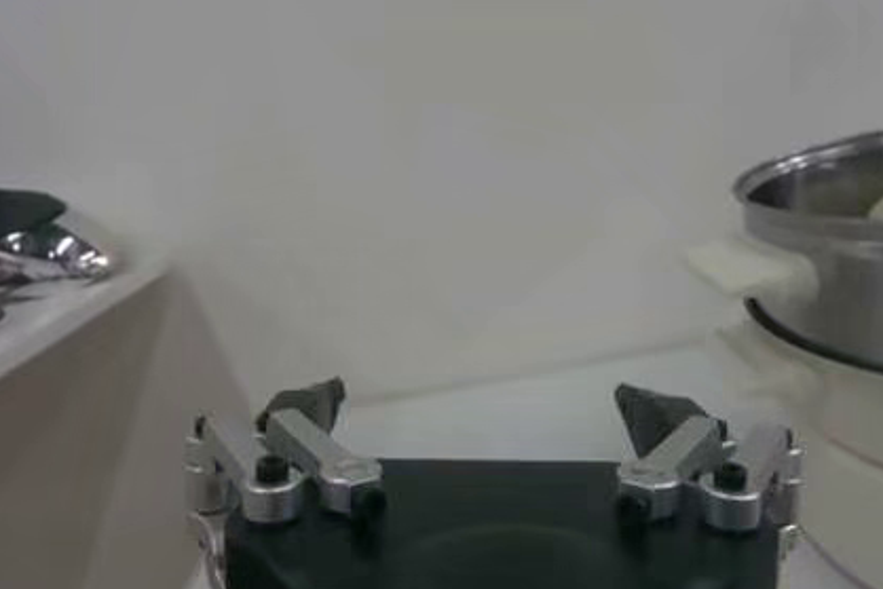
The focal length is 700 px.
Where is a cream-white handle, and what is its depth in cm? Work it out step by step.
Pixel: (755, 271)
Edges: (686, 264), (815, 272)
Size in the image = √((815 − 686)² + (272 − 264)²) = 129 px
Real size ≈ 6.8 cm
Depth = focal length × real size ÷ size in the image = 700 × 6.8 ÷ 129 = 36.9 cm
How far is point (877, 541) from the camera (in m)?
0.352
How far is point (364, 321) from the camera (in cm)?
74.3
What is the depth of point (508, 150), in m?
0.706
